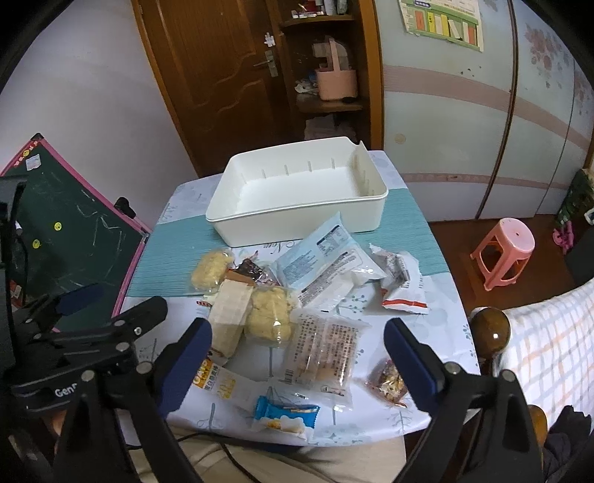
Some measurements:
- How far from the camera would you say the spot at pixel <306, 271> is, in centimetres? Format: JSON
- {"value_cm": 32.8}
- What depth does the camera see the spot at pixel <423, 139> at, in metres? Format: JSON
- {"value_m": 0.812}
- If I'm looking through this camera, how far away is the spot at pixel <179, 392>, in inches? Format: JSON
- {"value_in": 2.6}
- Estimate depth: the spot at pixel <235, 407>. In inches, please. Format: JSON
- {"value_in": 9.9}
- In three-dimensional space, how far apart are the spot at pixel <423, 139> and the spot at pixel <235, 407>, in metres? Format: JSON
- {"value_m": 1.130}
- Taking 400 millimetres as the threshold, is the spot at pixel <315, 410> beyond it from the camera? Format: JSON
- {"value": false}
